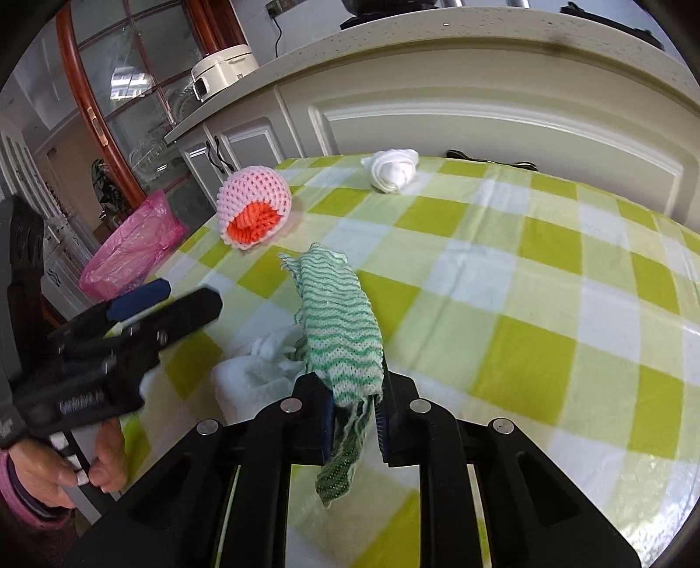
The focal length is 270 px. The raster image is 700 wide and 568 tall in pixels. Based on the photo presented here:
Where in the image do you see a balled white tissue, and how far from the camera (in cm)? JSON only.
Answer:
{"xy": [392, 171], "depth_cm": 25.4}

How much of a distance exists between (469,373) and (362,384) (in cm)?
7.7

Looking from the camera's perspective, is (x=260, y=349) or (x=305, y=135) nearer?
(x=260, y=349)

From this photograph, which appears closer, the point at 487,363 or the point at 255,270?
the point at 487,363

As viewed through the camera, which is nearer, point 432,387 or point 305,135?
point 432,387

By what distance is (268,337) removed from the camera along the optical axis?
7.30 inches

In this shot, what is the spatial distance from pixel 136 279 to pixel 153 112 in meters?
1.08

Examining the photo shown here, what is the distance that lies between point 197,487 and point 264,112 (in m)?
0.61

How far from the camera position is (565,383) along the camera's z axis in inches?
4.29

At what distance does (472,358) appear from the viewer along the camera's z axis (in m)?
0.14

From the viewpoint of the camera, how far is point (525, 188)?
0.746 feet

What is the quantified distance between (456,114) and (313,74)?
23.9 centimetres

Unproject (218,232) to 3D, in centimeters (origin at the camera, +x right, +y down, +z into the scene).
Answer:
(-19.4, -8.1, 35.1)

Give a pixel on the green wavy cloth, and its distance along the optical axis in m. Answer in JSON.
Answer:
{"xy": [341, 332], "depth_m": 0.108}

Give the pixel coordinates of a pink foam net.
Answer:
(254, 210)

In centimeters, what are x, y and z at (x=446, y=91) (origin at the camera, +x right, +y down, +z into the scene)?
(11.8, -24.7, 25.8)

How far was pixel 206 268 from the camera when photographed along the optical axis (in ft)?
0.96

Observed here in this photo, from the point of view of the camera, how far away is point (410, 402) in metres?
0.08

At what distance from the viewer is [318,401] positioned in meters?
0.08

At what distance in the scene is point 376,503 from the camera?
0.334 feet

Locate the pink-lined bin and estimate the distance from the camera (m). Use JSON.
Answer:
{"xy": [131, 249], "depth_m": 0.306}

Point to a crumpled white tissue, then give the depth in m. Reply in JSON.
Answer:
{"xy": [258, 376], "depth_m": 0.159}
